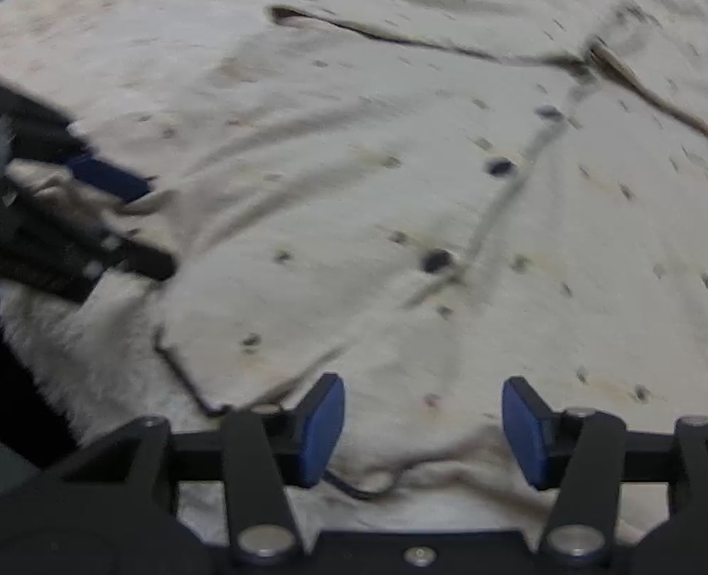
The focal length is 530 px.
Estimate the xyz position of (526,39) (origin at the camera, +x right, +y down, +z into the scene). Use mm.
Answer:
(147, -220, 412)

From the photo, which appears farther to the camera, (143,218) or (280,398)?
(143,218)

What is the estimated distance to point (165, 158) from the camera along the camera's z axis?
32.3 centimetres

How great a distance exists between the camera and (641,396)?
199mm

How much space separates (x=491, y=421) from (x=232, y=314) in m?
0.122

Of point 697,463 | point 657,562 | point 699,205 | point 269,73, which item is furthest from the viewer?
point 269,73

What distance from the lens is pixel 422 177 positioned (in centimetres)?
28.9

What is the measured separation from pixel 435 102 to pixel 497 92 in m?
0.049

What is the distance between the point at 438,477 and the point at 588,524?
0.133m

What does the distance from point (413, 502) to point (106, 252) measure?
162mm

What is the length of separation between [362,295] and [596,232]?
129mm

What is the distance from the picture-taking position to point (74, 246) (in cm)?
20.4

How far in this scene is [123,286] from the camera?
0.259 m

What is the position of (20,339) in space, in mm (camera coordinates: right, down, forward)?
(-215, 33, 289)

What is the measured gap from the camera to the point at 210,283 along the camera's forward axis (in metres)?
0.248

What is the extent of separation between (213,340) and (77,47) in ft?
1.602

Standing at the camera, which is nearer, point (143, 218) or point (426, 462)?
point (426, 462)

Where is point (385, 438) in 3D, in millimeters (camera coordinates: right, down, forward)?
(11, 57, 194)

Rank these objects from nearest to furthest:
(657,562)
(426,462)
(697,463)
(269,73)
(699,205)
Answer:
(657,562), (697,463), (426,462), (699,205), (269,73)

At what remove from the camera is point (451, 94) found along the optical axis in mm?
349

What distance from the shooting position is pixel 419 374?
0.213 meters

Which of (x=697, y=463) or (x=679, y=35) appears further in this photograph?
(x=679, y=35)

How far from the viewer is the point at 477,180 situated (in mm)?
283
